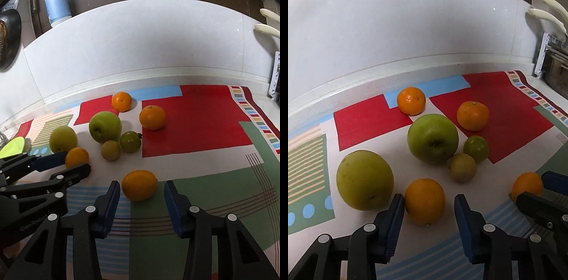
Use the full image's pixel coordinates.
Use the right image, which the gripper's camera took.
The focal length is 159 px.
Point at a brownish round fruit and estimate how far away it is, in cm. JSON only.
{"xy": [462, 167], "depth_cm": 13.8}
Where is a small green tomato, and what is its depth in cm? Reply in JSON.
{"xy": [475, 144], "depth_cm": 15.3}
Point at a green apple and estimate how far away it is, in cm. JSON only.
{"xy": [433, 139], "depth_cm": 13.8}
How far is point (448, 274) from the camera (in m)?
0.097
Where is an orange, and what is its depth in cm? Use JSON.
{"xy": [424, 201], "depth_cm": 11.0}
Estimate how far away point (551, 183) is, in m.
0.122
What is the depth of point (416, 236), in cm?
11.8
